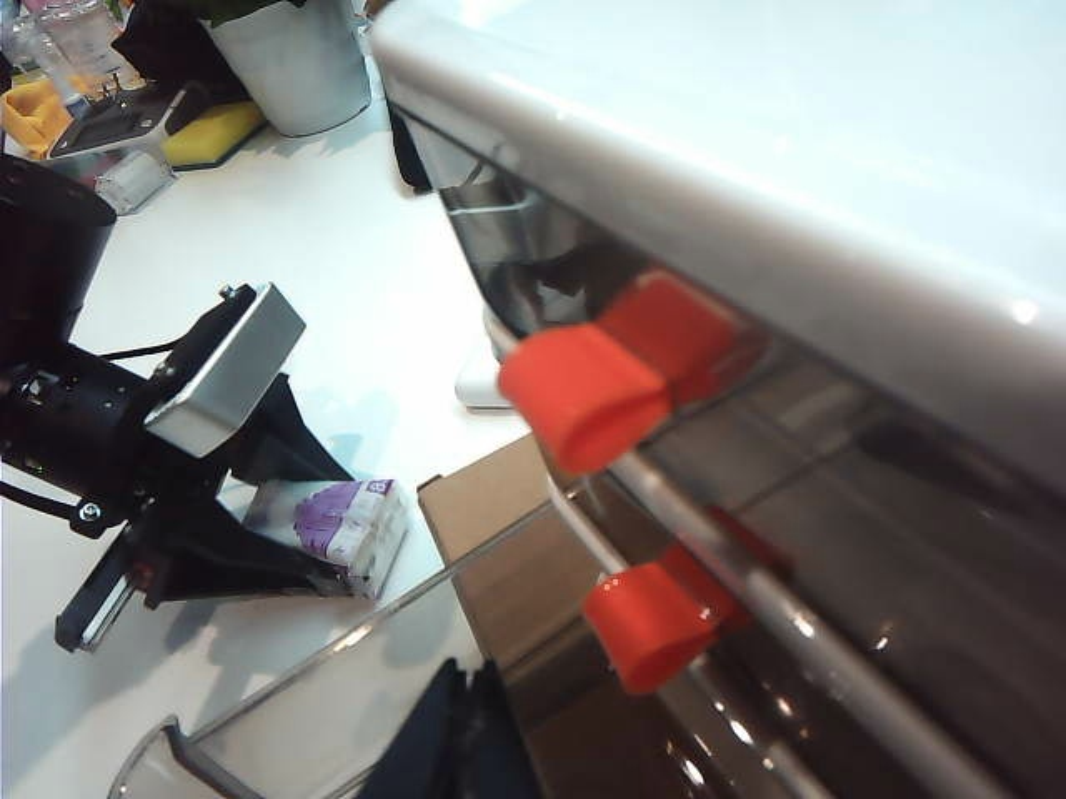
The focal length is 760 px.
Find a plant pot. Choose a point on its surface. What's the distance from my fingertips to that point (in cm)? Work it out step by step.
Where the fingertips would meet: at (471, 691), depth ≈ 9.6 cm
Plant pot: at (297, 57), depth ≈ 77.6 cm
Ahead = object depth − fingertip depth = 77.6 − 9.6 = 68.0 cm
Right of the fingertips ≈ -24.1 cm
Down from the fingertips ≈ -38.3 cm
Distance = √(ahead² + right² + down²) = √(68.0² + (-24.1)² + (-38.3)²) = 81.7 cm
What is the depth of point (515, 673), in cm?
20.0
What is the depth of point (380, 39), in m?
0.104
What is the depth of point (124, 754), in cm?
32.2
